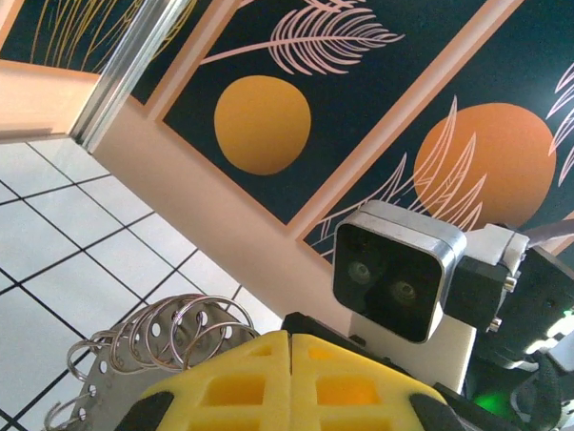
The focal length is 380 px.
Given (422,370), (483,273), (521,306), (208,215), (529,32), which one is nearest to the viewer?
(483,273)

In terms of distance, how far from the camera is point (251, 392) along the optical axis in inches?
2.82

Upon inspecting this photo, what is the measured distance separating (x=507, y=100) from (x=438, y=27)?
164 mm

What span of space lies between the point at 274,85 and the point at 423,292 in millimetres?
589

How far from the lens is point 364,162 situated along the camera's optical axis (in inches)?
26.51

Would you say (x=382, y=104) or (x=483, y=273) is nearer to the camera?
(x=483, y=273)

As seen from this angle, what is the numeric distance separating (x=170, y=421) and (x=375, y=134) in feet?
2.13

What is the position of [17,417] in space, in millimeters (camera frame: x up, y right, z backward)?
(-161, -215, -296)

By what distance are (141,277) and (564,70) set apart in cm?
71.0

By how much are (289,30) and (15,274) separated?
53.1 cm

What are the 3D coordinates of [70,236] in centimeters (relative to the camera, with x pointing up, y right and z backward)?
(-2.6, -27.9, -48.0)

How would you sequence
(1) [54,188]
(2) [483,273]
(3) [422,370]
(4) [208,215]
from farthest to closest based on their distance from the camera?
(4) [208,215] > (1) [54,188] > (3) [422,370] > (2) [483,273]

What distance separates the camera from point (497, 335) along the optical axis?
0.638 ft

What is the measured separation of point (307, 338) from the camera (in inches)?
3.37

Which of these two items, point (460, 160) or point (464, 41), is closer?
point (464, 41)

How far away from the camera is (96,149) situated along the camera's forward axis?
74.1 centimetres

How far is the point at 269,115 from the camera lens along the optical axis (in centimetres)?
67.5

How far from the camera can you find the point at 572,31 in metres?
0.57

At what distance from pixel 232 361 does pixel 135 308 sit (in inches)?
17.15

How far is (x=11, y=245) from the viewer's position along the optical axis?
0.41m

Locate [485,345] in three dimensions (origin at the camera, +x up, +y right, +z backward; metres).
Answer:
(-0.068, 0.105, -0.198)

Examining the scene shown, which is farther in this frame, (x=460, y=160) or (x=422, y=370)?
(x=460, y=160)

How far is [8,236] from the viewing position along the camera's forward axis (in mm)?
414
